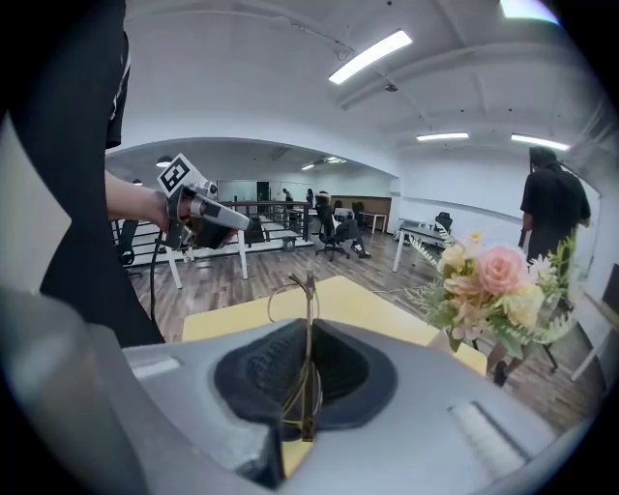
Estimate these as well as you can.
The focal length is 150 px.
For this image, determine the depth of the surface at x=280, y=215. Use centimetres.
Somewhere near 388.6 cm.
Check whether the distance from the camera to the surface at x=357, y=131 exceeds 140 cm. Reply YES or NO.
YES
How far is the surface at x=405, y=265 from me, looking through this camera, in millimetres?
Maybe 2696 mm.
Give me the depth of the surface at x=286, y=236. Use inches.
I'd say 124.3 in.
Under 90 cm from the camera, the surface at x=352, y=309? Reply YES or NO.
YES
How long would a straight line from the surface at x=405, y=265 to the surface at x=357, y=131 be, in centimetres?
That's roughly 360.5 cm.
